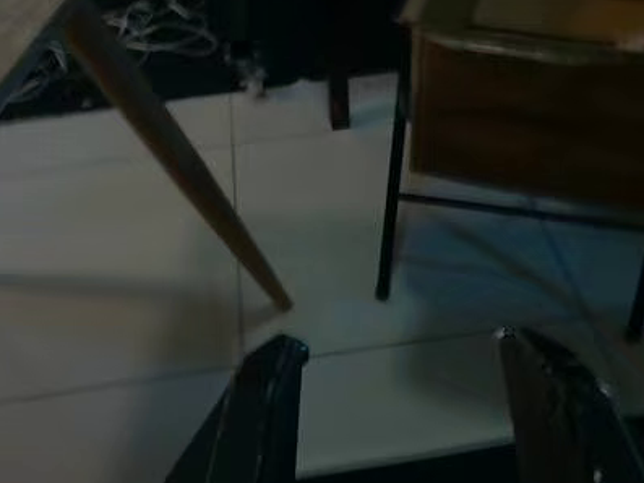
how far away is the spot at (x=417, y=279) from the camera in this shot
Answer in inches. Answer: 43.3 inches
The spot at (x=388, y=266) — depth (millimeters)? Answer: 1054 millimeters
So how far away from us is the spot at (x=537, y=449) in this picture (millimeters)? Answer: 93 millimeters
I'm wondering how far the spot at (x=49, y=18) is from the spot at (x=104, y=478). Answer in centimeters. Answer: 70.9 centimeters
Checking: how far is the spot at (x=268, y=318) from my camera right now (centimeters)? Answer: 107.5 centimeters
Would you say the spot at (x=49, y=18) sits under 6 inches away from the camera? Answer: No
